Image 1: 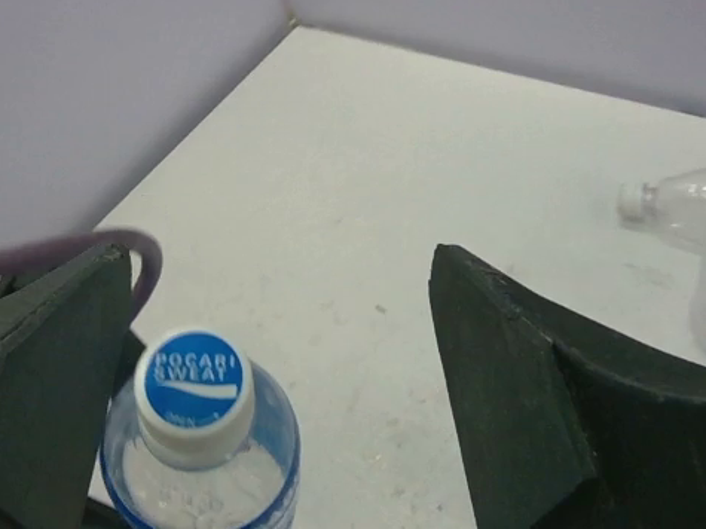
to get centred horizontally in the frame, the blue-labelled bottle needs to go right.
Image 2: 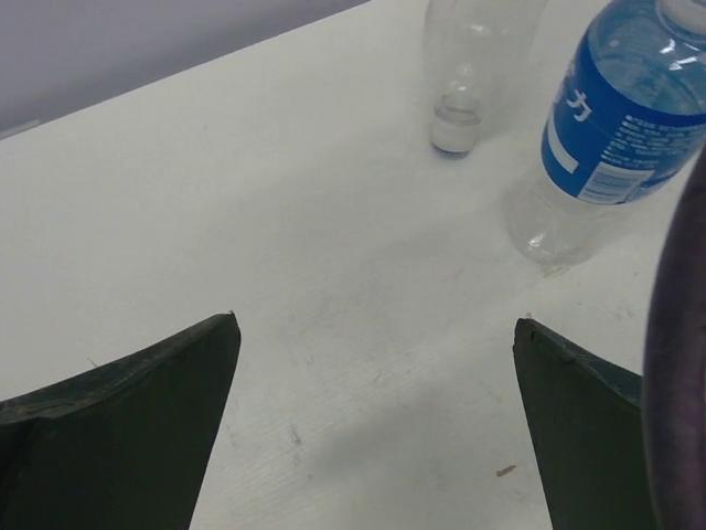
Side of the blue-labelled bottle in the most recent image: right.
